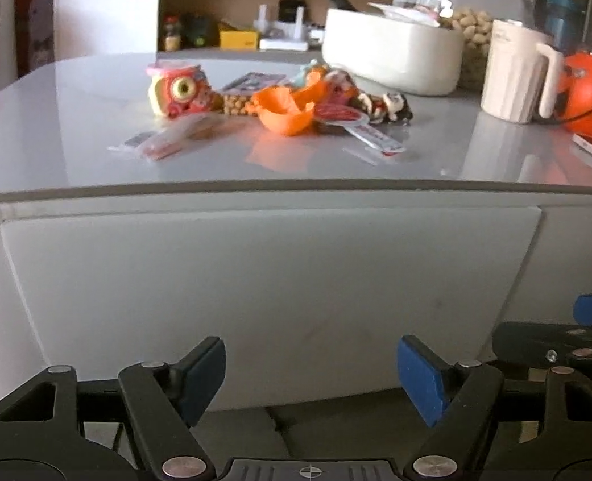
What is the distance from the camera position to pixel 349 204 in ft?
0.981

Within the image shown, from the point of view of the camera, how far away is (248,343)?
1.134 feet

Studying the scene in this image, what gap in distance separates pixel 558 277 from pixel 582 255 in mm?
38

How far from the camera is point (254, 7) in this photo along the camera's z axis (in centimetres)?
183.5

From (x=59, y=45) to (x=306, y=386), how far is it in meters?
1.962

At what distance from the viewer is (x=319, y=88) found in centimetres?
39.1

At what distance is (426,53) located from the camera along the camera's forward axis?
526 mm

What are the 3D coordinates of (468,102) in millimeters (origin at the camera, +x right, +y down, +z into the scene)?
(262, -211, 578)

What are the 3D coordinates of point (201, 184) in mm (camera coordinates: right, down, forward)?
(-62, -37, 272)

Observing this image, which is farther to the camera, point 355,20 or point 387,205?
point 355,20

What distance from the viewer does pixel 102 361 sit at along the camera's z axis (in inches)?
12.85

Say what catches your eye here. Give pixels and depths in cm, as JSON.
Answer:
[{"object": "grey tabletop", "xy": [23, 132], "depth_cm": 33.5}, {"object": "cream jug", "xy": [518, 70], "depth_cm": 47.2}, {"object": "orange cup", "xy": [284, 112], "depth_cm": 37.4}, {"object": "white pot", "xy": [390, 50], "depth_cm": 55.2}]

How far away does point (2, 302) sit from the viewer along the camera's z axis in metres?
0.280

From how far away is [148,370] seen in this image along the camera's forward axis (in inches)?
3.74

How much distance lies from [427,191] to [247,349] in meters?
0.197

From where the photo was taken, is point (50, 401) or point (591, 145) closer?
point (50, 401)

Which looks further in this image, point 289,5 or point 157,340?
point 289,5

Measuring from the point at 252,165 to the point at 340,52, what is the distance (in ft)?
1.454
